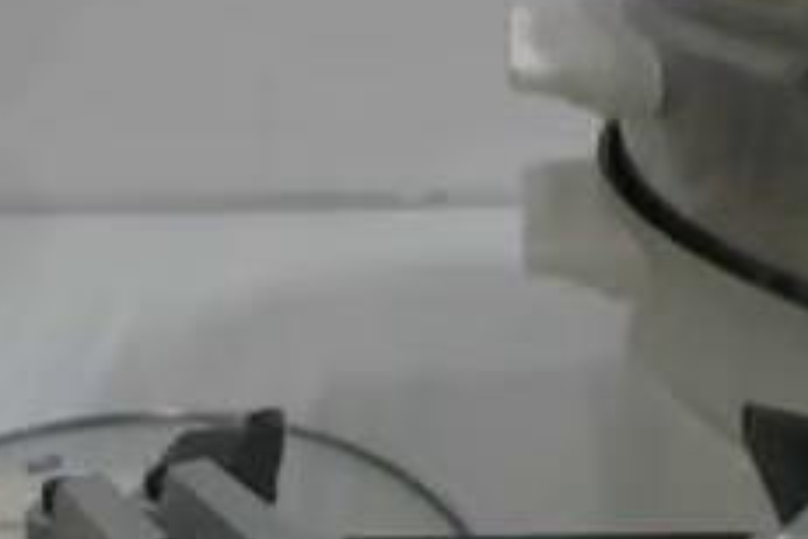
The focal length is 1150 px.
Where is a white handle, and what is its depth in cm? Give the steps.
Pixel: (582, 61)
Edges: (508, 56), (655, 56)
Size in the image = 655 - 508 = 147 px
True size ≈ 4.4 cm
Distance from the camera = focal length · true size / size in the image = 1150 · 4.4 / 147 = 34.4 cm
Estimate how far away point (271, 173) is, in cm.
71.9
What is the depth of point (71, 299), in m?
0.609
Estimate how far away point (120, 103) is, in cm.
70.1
